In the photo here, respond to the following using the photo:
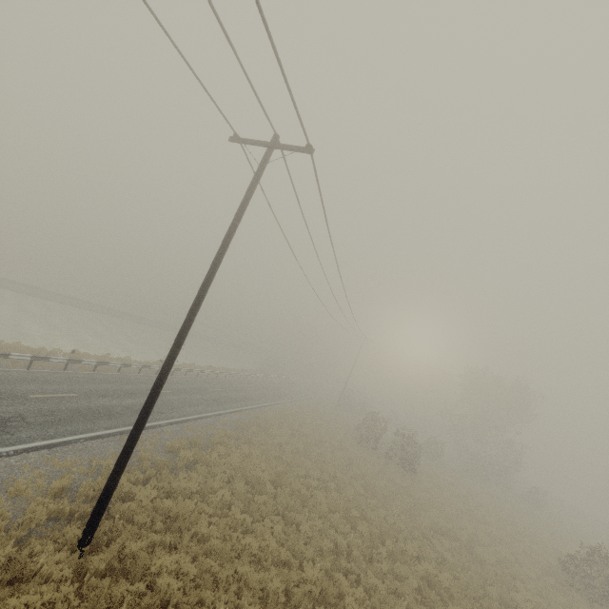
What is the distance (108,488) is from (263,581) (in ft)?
16.6

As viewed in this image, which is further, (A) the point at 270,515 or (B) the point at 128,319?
(B) the point at 128,319

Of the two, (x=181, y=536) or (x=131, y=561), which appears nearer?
(x=131, y=561)

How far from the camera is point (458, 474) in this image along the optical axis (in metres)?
34.0

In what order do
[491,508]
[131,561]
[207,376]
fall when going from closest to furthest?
1. [131,561]
2. [491,508]
3. [207,376]

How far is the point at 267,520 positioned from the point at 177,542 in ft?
12.7

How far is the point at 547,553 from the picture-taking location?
21.0m

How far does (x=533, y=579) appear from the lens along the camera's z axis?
15.8 meters

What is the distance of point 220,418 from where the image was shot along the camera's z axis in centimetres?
2183

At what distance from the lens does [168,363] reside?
816cm

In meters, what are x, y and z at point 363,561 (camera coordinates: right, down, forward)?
(2.23, 9.79, 11.58)

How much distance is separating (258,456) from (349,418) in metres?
28.4

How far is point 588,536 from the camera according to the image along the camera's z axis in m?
30.2

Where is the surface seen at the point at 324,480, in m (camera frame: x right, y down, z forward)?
(1.21, 10.36, 17.97)

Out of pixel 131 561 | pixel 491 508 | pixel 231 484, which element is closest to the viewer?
pixel 131 561

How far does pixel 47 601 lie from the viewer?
6.19 m

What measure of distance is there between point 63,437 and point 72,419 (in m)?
1.65
